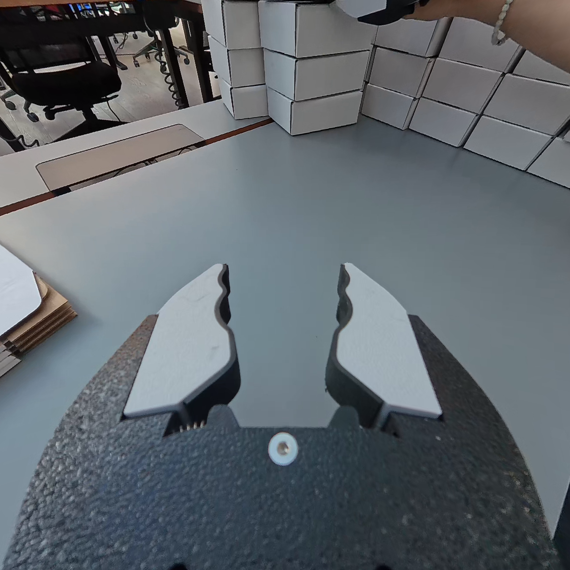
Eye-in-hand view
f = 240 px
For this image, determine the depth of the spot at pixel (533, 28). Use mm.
264

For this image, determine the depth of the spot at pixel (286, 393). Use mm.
195

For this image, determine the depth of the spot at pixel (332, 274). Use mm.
268

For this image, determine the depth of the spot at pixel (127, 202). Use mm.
335

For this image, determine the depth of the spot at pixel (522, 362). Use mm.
213

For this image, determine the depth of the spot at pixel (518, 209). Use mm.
344

